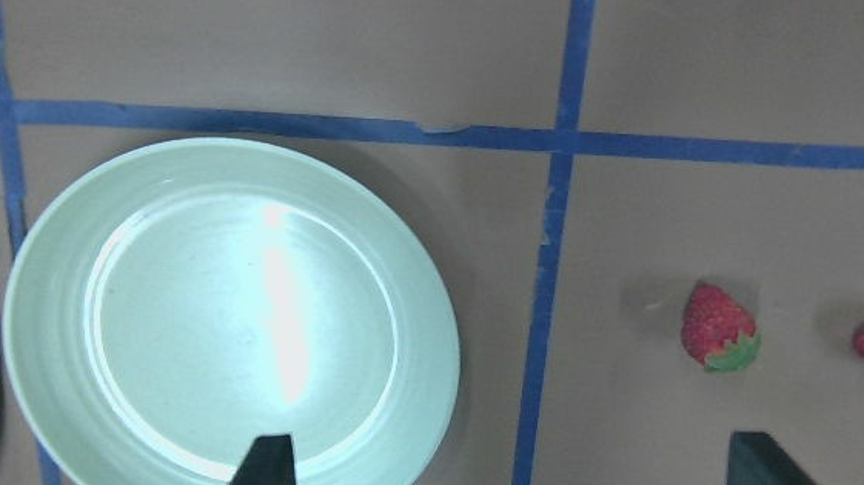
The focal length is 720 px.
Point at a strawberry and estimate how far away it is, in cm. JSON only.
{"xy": [720, 336], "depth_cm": 30.7}
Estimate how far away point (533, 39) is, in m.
0.291
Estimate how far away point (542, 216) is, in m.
0.317
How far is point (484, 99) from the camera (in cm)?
29.9
